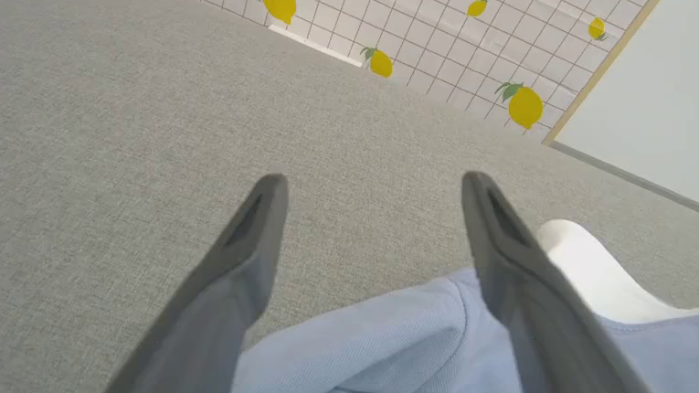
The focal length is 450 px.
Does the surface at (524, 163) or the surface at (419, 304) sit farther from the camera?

the surface at (524, 163)

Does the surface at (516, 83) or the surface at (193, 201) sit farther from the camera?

the surface at (516, 83)

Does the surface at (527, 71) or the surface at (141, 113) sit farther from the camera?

the surface at (527, 71)

